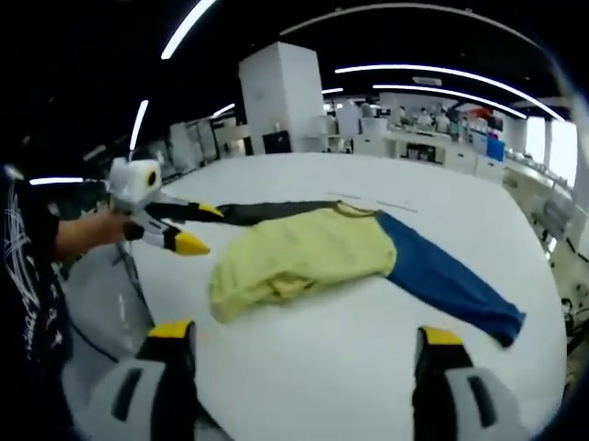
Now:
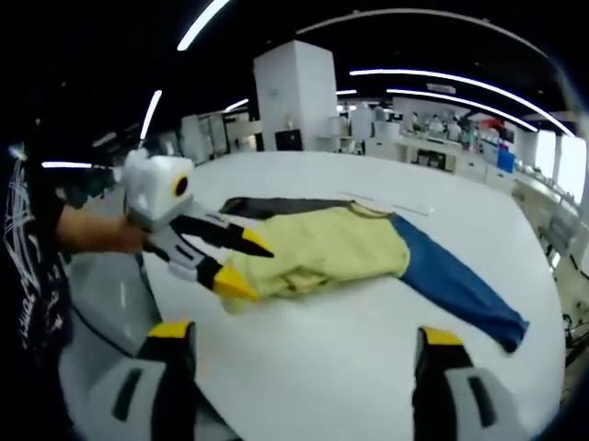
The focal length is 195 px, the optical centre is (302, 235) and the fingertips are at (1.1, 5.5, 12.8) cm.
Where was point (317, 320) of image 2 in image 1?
[304, 324]
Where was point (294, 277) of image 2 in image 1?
[278, 282]
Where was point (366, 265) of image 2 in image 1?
[352, 265]
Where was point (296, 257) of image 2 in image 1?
[280, 262]
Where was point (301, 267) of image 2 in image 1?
[286, 272]
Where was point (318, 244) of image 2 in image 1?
[303, 248]
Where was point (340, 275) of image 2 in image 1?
[326, 277]
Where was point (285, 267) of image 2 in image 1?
[269, 272]
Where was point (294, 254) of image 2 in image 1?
[278, 258]
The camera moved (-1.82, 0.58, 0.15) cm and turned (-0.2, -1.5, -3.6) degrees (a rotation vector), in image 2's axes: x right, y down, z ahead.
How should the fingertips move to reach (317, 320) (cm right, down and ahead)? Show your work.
Same point in image 1: (304, 324)
Lens distortion: too large to triangulate
Depth ≈ 23.4 cm
Right of the camera ≈ 2.0 cm
Down from the camera ≈ 10.9 cm
Offset = (right, down, depth) - fingertips = (2.0, 10.9, 23.4) - (1.1, 5.5, 12.8) = (0.9, 5.4, 10.6) cm
Is that point where the fingertips would close? no
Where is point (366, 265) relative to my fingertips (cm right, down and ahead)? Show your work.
Same point in image 1: (352, 265)
Lens distortion: too large to triangulate
Depth ≈ 29.2 cm
Right of the camera ≈ 10.2 cm
Down from the camera ≈ 4.6 cm
Offset = (right, down, depth) - fingertips = (10.2, 4.6, 29.2) - (1.1, 5.5, 12.8) = (9.1, -0.9, 16.4) cm
Is that point where the fingertips would close? no
